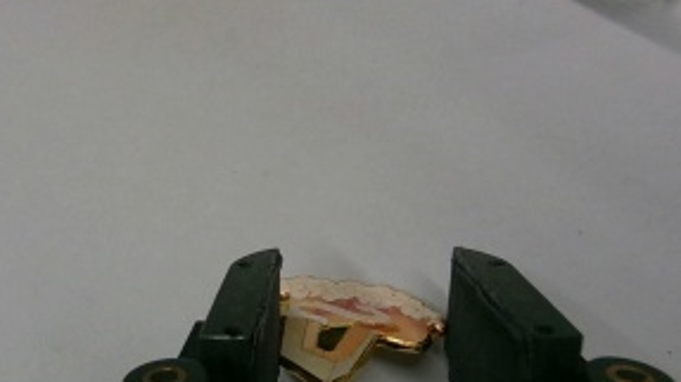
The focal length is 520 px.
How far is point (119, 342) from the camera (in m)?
0.123
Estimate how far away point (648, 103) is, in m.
0.137
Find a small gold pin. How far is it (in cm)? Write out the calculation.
Location: (349, 319)
Endpoints: (285, 334), (442, 334)
Apparent size = 442 - 285 = 157 px
Physical size ≈ 2.9 cm
Distance from the camera = focal length * physical size / apparent size = 520 * 2.9 / 157 = 9.6 cm
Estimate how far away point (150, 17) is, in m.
0.178
